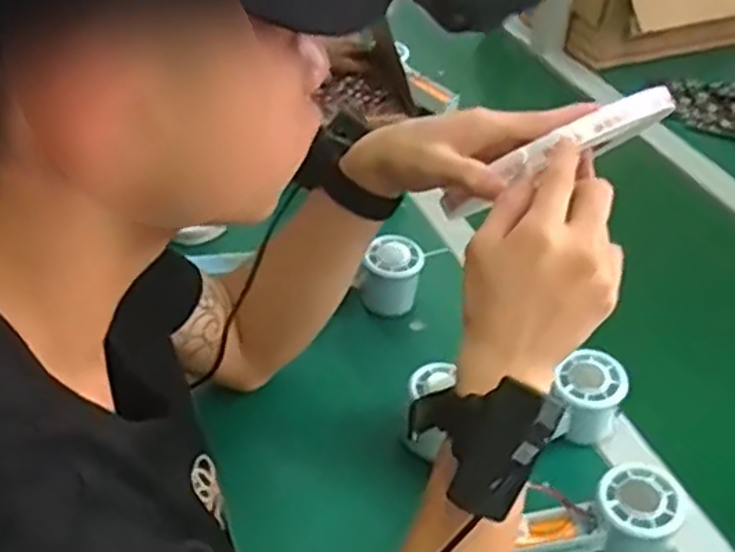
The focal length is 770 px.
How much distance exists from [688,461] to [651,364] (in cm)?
10.6

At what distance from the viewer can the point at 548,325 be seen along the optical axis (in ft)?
1.37

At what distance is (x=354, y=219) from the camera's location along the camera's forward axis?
585 millimetres

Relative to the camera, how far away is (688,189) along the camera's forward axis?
82.5 centimetres

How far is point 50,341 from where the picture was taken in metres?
0.33

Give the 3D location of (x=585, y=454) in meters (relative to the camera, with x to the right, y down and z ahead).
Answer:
(0.184, 0.150, 0.651)

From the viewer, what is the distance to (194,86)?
0.26 m

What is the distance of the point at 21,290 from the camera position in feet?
1.02

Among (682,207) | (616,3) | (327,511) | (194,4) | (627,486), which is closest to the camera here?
(194,4)

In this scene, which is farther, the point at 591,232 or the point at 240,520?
the point at 240,520

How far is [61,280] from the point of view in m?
0.32

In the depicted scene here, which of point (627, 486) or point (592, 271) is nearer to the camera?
point (592, 271)

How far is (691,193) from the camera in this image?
0.82 m

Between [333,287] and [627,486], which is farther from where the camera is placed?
[333,287]

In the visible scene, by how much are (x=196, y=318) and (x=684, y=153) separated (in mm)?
596

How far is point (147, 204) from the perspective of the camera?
0.31m

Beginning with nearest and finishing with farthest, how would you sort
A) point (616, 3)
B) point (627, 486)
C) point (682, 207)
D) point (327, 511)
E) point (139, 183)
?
point (139, 183) < point (627, 486) < point (327, 511) < point (682, 207) < point (616, 3)

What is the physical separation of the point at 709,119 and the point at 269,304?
746 millimetres

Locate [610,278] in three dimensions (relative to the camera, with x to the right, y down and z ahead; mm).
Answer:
(135, 1, 427)

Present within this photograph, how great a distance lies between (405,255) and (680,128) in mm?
520

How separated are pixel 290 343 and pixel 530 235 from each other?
0.28 meters

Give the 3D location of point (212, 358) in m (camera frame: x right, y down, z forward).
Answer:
(-0.122, 0.065, 0.609)

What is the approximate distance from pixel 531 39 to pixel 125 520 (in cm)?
110.6
